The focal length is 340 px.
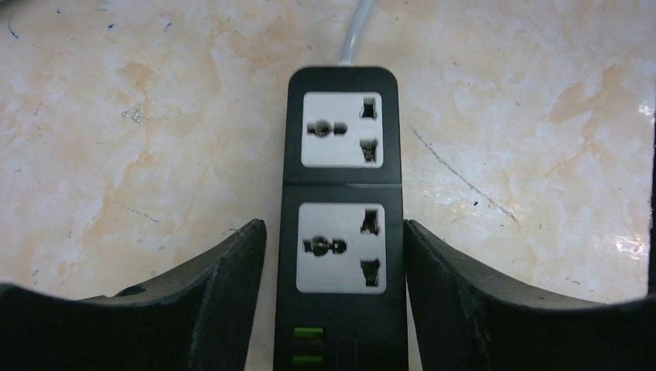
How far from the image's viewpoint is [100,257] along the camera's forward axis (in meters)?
0.16

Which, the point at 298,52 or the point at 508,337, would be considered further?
the point at 298,52

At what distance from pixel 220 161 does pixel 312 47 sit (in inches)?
3.20

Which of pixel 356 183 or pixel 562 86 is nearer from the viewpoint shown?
pixel 356 183

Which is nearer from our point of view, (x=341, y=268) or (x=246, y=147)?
(x=341, y=268)

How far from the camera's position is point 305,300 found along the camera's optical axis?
12.3 cm

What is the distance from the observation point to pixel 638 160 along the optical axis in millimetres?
167

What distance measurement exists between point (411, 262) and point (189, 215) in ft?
0.35

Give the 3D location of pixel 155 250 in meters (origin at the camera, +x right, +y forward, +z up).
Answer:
(-0.086, 0.160, -0.031)

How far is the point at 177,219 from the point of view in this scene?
16.3 centimetres

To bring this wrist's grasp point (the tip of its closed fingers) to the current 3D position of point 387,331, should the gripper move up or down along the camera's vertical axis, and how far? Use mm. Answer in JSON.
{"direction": "down", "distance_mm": 33}

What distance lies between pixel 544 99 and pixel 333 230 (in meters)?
0.14

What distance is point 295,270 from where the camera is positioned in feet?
0.41

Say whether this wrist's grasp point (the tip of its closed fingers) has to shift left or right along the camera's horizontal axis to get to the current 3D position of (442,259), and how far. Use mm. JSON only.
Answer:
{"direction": "right", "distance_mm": 33}

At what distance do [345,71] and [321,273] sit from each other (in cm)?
8.7

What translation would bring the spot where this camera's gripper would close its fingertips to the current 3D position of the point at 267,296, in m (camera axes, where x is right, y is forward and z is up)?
(-0.030, 0.004, -0.032)

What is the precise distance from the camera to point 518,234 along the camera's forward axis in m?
0.16

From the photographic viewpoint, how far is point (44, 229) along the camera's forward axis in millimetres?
163

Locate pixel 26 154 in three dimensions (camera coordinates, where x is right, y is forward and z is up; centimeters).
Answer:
(-16.1, 17.4, 1.6)

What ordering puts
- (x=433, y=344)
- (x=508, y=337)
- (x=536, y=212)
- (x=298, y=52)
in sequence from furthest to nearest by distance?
(x=298, y=52), (x=536, y=212), (x=433, y=344), (x=508, y=337)

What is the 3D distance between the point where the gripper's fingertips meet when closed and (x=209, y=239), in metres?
0.06

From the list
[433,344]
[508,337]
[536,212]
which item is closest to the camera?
[508,337]

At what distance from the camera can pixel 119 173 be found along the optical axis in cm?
17.0

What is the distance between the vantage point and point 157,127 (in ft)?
0.58

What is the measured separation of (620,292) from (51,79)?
0.31 meters

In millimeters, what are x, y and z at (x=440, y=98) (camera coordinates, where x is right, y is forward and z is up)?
(57, 178, 46)

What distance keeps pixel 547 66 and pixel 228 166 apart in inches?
7.08
